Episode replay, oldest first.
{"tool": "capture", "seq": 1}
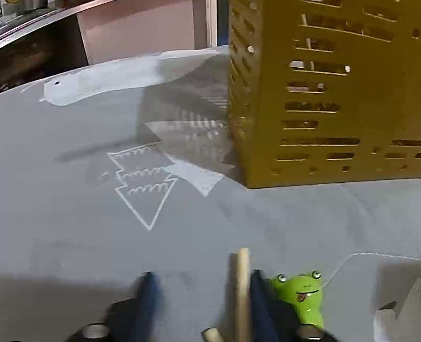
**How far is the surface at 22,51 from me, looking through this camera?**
27.6 in.

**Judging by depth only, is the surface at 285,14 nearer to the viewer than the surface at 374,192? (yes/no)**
Yes.

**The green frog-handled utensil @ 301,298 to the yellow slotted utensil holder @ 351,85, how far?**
3.9 in.

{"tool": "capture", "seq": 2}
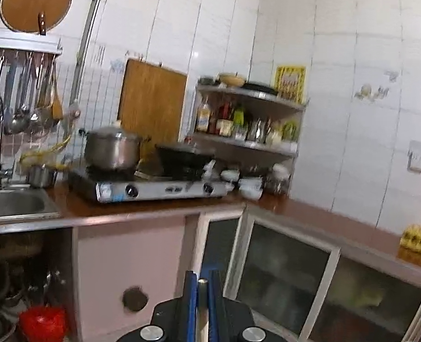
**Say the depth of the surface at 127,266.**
42.0 in.

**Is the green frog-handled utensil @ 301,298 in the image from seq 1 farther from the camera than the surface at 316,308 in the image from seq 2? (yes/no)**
No.

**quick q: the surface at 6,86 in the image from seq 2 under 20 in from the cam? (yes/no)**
No.

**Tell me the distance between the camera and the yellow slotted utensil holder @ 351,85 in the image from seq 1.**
4.6 in.

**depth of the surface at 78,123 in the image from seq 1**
8.0 in.

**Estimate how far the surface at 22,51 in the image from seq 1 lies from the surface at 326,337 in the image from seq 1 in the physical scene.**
39.4 in.

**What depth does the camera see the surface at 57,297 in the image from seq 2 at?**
39.1 in.

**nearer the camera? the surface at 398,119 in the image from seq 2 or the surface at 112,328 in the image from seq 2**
The surface at 112,328 in the image from seq 2.

